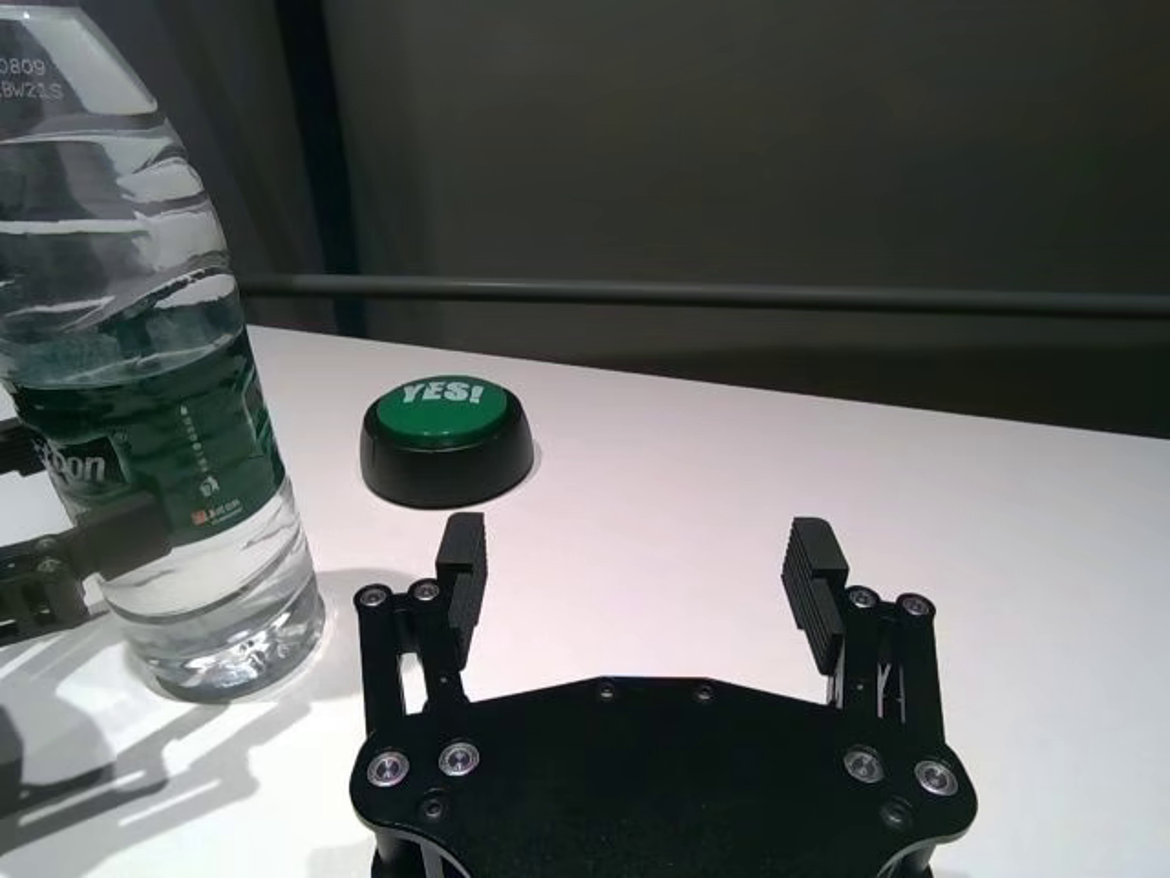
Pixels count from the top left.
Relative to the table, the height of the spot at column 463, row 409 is 3.7 centimetres.
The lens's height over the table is 20.1 centimetres.
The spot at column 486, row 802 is 11.0 centimetres above the table.
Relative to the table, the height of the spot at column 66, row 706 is 0.0 centimetres.
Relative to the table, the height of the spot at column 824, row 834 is 11.0 centimetres.
